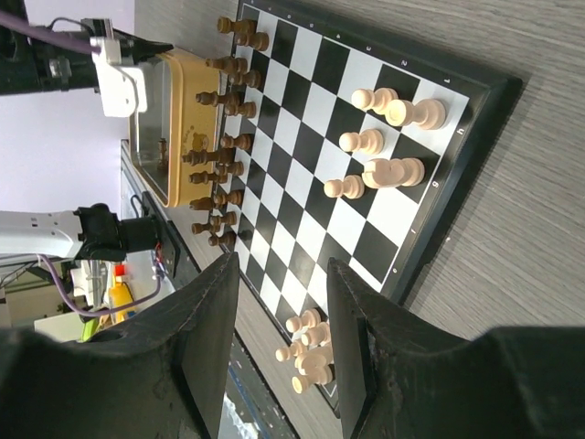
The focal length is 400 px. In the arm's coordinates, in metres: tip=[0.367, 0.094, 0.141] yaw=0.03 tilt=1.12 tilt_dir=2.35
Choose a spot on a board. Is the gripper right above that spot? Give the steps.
Board: pixel (330, 57)
Where the gripper would land: (471, 229)
Gap right in the picture ~ -0.104 m
Gap up in the picture ~ 0.110 m
Picture right, in the arm's axes = (cos(yaw), sin(yaw)) = (cos(0.03), sin(0.03)) = (1.000, 0.030)
Picture up, in the arm's axes = (-sin(yaw), cos(yaw)) = (-0.030, 1.000)
Move = gap right * picture right + gap up * picture up = -0.104 * (1.000, 0.030) + 0.110 * (-0.030, 1.000) = (-0.107, 0.107) m
Goal = tip + move = (0.367, 0.094) + (-0.107, 0.107) = (0.260, 0.201) m
Length of the move = sqrt((-0.107)**2 + 0.107**2) = 0.151 m
Lined up (within 0.02 m)? 0.151 >= 0.02, so no
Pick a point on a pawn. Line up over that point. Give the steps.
Pawn: pixel (311, 315)
Where the gripper would land: (471, 229)
Gap right in the picture ~ -0.123 m
Gap up in the picture ~ -0.089 m
Picture right, in the arm's axes = (cos(yaw), sin(yaw)) = (cos(0.03), sin(0.03)) = (1.000, 0.030)
Picture up, in the arm's axes = (-sin(yaw), cos(yaw)) = (-0.030, 1.000)
Move = gap right * picture right + gap up * picture up = -0.123 * (1.000, 0.030) + (-0.089) * (-0.030, 1.000) = (-0.120, -0.093) m
Goal = tip + move = (0.367, 0.094) + (-0.120, -0.093) = (0.247, 0.001) m
Length of the move = sqrt((-0.120)**2 + (-0.093)**2) = 0.152 m
Lined up before the move (within 0.02 m)? 0.152 >= 0.02, so no
